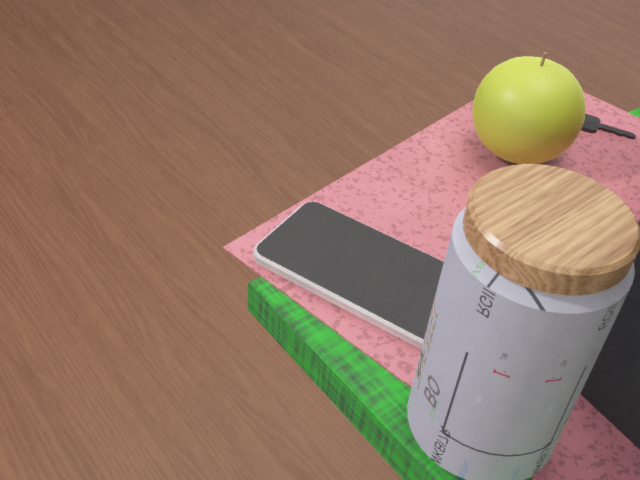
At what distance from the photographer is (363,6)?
2.45 meters

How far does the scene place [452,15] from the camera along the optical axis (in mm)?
2460

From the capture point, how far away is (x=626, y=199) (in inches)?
24.13

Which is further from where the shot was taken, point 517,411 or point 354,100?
point 354,100

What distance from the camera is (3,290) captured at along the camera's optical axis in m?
1.45

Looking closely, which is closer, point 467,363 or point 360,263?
point 467,363

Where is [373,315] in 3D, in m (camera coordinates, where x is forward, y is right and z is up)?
(0.487, 0.032, -0.045)

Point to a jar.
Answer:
(519,318)

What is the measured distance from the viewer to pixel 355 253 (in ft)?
1.73

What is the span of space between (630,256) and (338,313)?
0.679 feet

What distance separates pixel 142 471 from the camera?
3.937 feet

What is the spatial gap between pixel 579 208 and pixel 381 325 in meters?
0.17

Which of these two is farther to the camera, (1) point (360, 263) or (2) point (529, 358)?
(1) point (360, 263)

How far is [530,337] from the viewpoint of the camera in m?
0.34

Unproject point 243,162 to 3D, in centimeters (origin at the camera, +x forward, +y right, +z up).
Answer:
(180.1, -16.9, 17.1)

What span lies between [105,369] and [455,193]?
2.944 feet

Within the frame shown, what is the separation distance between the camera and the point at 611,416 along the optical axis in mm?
450

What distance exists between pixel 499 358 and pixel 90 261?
4.185 feet
